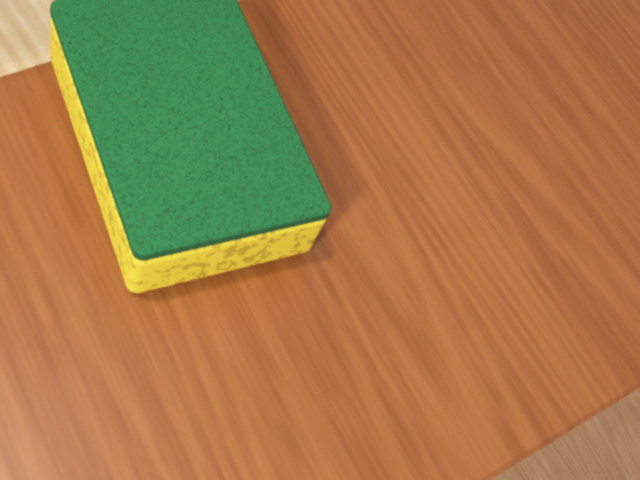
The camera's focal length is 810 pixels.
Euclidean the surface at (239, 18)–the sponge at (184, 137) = 6.4cm.
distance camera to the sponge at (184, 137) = 28.5cm.
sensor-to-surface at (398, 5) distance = 39.7cm.
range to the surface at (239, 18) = 32.0cm.
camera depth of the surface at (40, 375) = 26.2cm.
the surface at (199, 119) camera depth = 29.1cm.
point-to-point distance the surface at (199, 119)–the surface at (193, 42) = 3.6cm.
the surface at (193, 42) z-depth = 30.8cm.
